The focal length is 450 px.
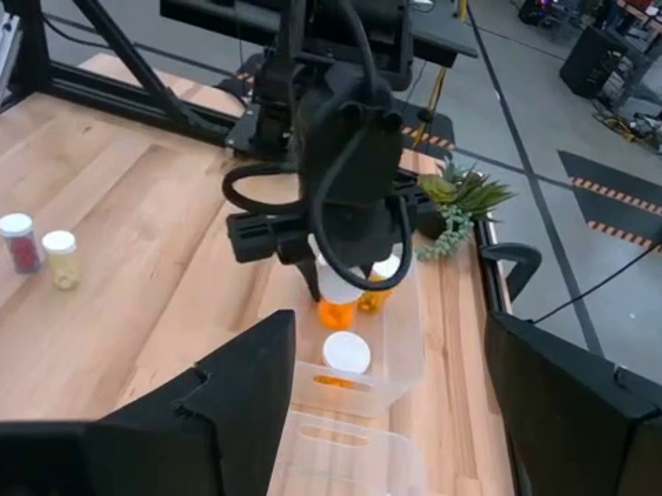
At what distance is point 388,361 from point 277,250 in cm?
20.9

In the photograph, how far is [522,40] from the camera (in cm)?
527.3

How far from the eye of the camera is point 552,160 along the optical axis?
3.072m

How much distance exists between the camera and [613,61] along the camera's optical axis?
4.003 m

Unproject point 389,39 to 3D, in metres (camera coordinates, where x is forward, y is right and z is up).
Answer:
(0.309, 0.041, 0.145)

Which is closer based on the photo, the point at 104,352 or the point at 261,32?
the point at 104,352

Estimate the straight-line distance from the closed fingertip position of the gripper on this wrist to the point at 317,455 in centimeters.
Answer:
34.8

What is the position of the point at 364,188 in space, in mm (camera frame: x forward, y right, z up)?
(281, 22, 38)

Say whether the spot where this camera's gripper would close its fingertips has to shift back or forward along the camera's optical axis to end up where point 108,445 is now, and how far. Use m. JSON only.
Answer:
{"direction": "back", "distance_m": 0.071}

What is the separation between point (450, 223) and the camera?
2.084 ft

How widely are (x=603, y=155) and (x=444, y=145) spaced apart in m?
1.527

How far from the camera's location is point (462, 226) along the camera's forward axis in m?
0.635

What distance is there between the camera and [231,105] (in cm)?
81.6

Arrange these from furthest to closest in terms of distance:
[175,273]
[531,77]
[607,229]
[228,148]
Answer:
[531,77], [607,229], [228,148], [175,273]

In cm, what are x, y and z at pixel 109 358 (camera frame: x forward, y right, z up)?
(43.0, -20.8, -10.5)

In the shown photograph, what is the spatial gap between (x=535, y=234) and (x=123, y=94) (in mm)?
2156

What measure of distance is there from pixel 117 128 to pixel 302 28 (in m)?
0.499

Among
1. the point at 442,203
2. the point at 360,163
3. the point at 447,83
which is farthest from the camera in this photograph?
the point at 447,83

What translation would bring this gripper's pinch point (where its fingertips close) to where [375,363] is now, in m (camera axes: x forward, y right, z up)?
(0.391, 0.035, -0.110)

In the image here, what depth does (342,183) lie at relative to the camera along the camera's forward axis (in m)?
0.274

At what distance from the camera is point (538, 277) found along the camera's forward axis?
2.074m

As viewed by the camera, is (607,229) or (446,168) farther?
(607,229)

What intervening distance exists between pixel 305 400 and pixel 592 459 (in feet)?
1.313

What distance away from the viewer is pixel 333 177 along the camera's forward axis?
26.8 cm

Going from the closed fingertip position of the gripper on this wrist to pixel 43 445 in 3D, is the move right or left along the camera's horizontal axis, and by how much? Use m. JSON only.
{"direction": "left", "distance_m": 0.038}

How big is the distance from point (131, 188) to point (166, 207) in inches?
2.20
